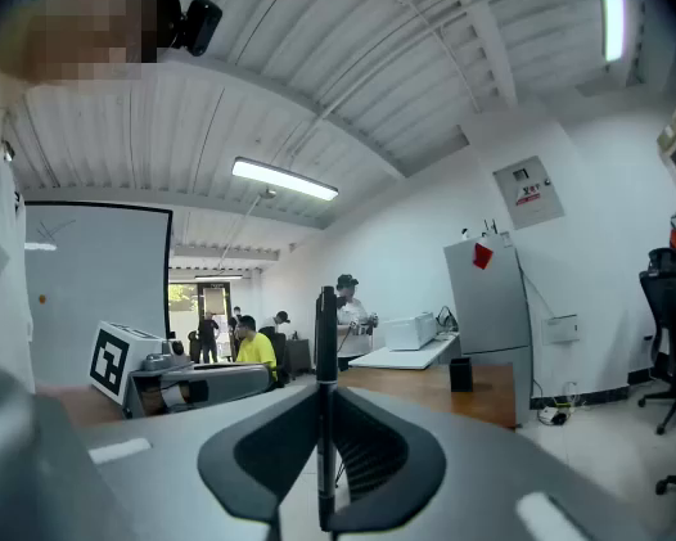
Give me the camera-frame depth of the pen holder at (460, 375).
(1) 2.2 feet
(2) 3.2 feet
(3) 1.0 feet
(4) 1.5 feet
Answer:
(1) 2.2 feet
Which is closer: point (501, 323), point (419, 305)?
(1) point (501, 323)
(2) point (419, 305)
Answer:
(1) point (501, 323)
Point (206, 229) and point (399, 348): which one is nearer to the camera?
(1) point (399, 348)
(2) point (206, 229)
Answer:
(1) point (399, 348)
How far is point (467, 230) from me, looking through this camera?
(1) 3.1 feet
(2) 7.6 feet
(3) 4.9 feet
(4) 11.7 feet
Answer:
(3) 4.9 feet
